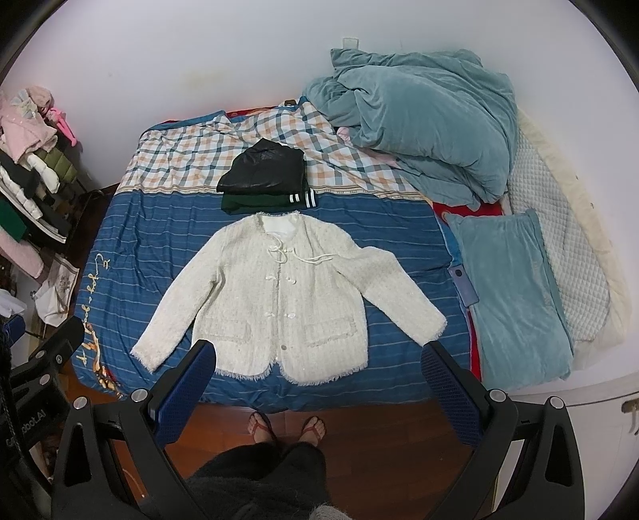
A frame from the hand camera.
- Which of these is closer to the viewer: the spot at pixel (315, 262) or the spot at pixel (374, 339)?
- The spot at pixel (374, 339)
- How far back from the lens is the spot at pixel (140, 197)?
- 82.6cm
- For this image, is the spot at pixel (121, 274) less than 37cm away from the camera? (Y/N)
- N
- How far away from the viewer does the spot at pixel (296, 238) sit?
- 79.2cm
- camera to the spot at pixel (217, 255) distance pls
- 72.5cm
- Distance of the spot at pixel (237, 160) from camera < 100cm? (Y/N)
- Y
